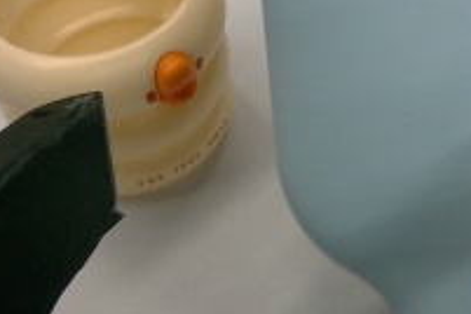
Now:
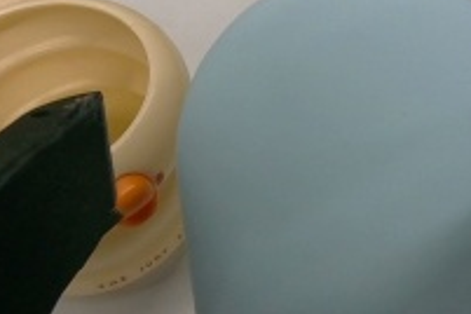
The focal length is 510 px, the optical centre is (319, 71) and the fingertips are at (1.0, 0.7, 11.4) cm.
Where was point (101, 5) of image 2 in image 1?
out of view
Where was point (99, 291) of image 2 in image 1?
[138, 191]
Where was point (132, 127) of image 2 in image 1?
[173, 18]
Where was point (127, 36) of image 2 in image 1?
out of view
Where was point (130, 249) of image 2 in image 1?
[169, 140]
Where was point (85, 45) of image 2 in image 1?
out of view
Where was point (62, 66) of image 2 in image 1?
out of view
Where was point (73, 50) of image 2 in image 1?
out of view
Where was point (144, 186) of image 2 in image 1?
[186, 65]
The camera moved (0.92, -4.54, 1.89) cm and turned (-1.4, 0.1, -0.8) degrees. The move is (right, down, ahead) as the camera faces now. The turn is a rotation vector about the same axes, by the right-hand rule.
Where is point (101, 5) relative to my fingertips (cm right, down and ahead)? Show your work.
Match in image 1: out of view, so can't triangulate
Depth ≈ 20.6 cm
Right of the camera = (x - centre x) * depth / focal length = (101 - 319) * 20.6 / 510 = -8.8 cm
Down from the camera = (y - centre y) * depth / focal length = (5 - 71) * 20.6 / 510 = -2.7 cm
From the fingertips = (right, down, depth) - fingertips = (-8.8, -2.7, 20.6) - (1.0, 0.7, 11.4) = (-9.8, -3.4, 9.2) cm
Is that point where the fingertips would close? no
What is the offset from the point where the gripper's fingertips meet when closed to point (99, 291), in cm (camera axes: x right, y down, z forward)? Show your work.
Match in image 1: (138, 191)
Lens distortion: small
Corrected for the turn = (138, 191) rotated by (1.4, -0.1, 0.8) degrees = (136, 175)
Disparity in y = 175 - 291 = -116 px
Pixels from centre = 175 - 71 = 104 px
Depth = (focal length * move down - pixels from centre * move ahead) / disparity = (510 * (-4.54) - 104 * 1.89) / (-116) = (-2315.4 - 196.56) / (-116) = -2511.96 / (-116) = 21.7 cm
Right of the camera = (x - centre x) * depth / focal length = (99 - 319) * 21.7 / 510 = -9.4 cm
Down from the camera = (y - centre y) * depth / focal length = (291 - 71) * 21.7 / 510 = 9.4 cm
From the fingertips = (right, down, depth) - fingertips = (-9.4, 9.4, 21.7) - (1.0, 0.7, 11.4) = (-10.4, 8.7, 10.3) cm
Is that point where the fingertips would close? no
